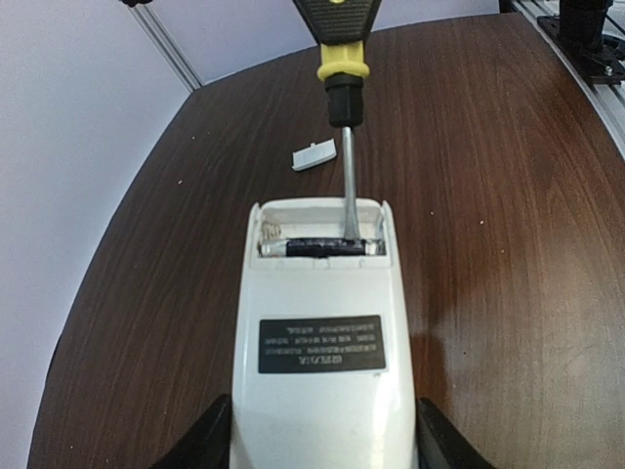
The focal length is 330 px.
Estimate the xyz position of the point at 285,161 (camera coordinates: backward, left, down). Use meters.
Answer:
(-0.371, 0.041, -0.096)

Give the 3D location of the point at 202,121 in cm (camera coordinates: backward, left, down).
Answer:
(-53.9, 21.3, -22.1)

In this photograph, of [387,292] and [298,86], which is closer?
[387,292]

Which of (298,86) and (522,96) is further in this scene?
(298,86)

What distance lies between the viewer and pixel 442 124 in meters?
0.313

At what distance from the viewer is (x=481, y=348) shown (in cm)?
19.0

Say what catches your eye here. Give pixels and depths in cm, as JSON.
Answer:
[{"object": "dark battery", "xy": [317, 248], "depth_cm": 11.3}, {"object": "remote control", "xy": [322, 313], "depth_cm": 9.8}]

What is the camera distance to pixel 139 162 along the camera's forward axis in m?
0.565

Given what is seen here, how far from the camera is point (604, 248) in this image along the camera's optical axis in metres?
0.183

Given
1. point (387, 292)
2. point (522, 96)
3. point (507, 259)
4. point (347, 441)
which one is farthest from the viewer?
point (522, 96)

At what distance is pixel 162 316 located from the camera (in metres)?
0.314

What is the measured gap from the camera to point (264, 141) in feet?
1.365

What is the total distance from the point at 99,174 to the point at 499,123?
610 mm

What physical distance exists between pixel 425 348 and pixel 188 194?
35.3 cm

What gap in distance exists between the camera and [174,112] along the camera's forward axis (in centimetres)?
65.1

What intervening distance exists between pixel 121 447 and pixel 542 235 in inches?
16.70

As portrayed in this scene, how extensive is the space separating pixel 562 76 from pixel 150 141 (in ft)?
2.332

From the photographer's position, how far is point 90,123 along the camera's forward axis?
0.467m
